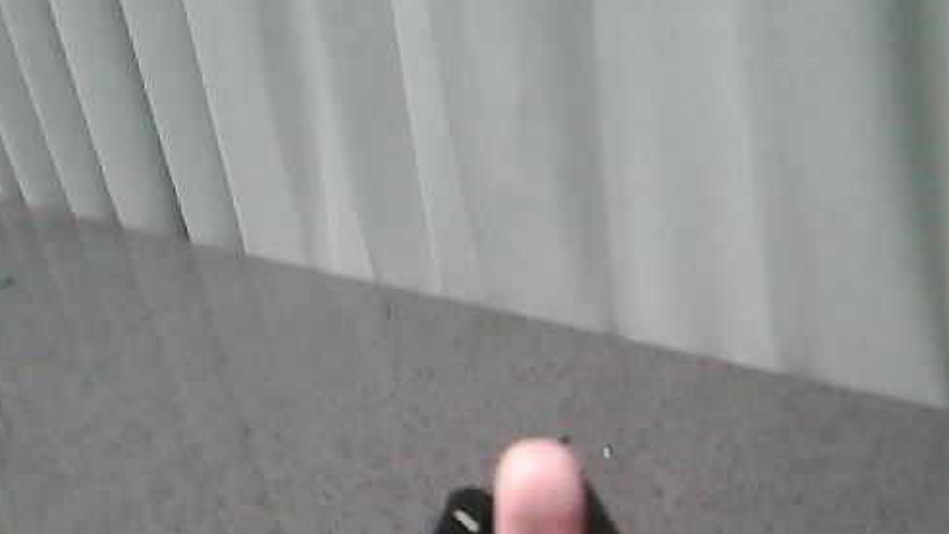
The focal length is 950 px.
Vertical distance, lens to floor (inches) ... 14
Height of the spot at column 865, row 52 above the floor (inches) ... 9
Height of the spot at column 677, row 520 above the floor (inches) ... 0
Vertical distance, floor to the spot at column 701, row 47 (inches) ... 9
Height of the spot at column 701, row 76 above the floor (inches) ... 8
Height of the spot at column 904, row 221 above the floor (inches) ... 5
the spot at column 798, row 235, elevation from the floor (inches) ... 4
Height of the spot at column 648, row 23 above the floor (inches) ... 9
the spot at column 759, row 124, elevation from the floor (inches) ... 7
